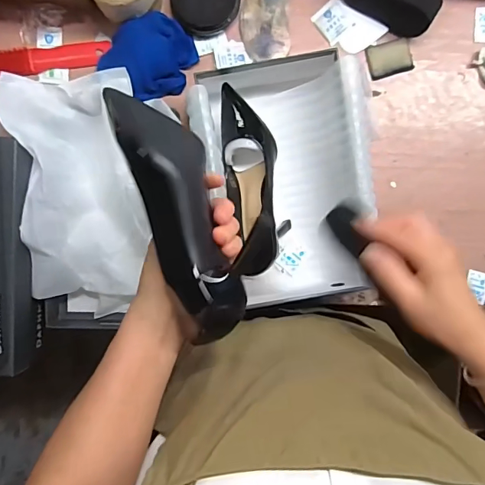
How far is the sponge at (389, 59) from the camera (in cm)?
60.5
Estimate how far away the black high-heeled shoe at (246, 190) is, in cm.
57.4
